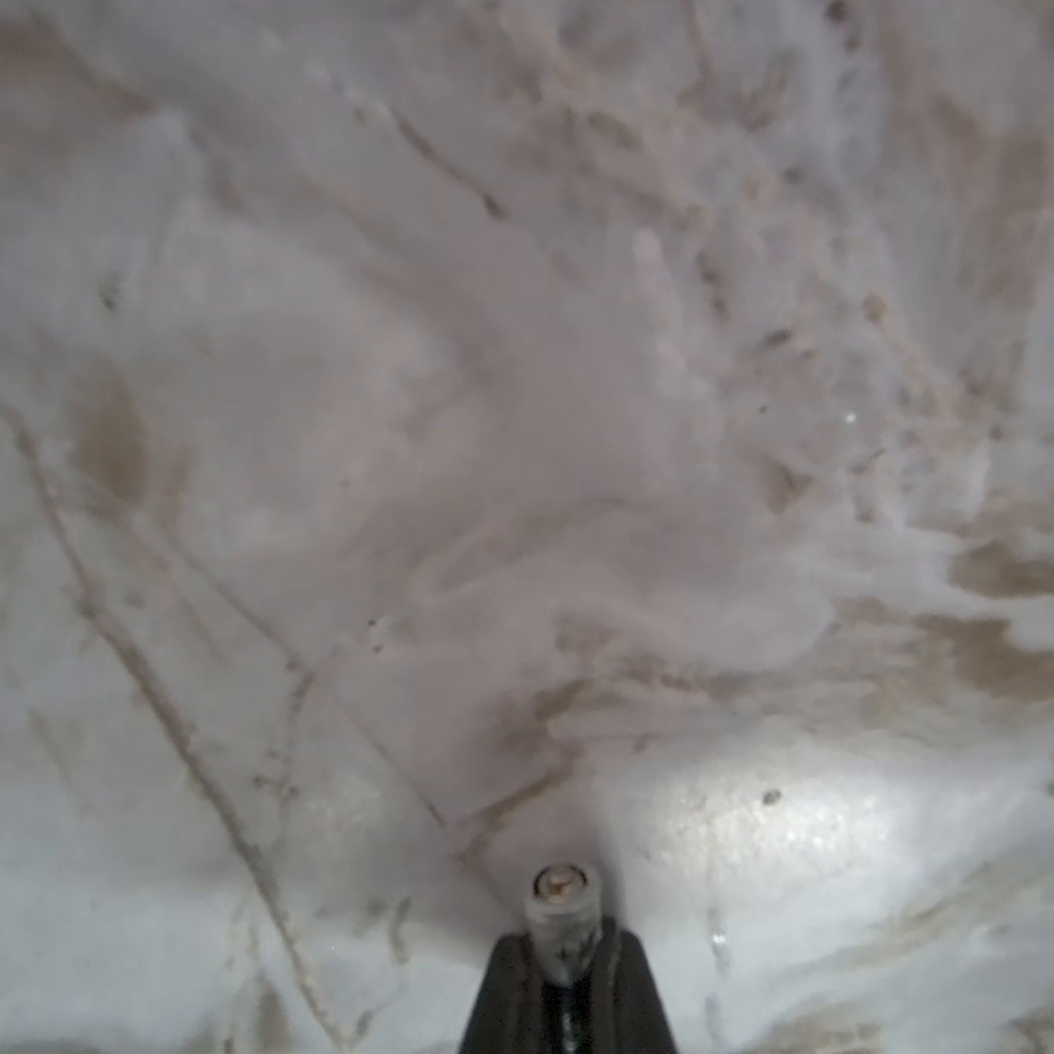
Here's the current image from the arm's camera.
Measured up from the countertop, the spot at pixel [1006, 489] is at 0 centimetres.
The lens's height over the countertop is 8 centimetres.
